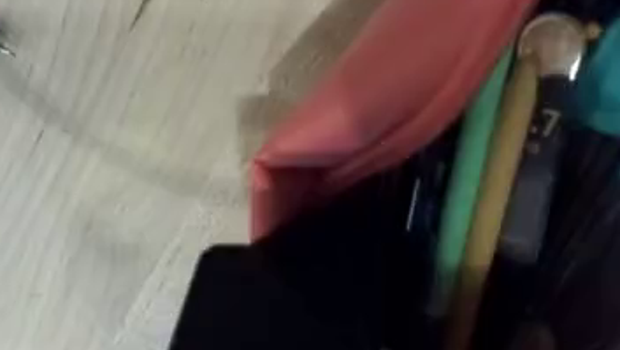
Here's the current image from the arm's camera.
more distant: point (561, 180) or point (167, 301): Point (167, 301).
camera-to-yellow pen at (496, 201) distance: 0.202 metres.
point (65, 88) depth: 0.227 metres.
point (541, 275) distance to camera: 0.213 metres.
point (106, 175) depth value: 0.241 metres.
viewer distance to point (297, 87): 0.223 metres.
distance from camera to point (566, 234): 0.208 metres.
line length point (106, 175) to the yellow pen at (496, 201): 0.139 metres.
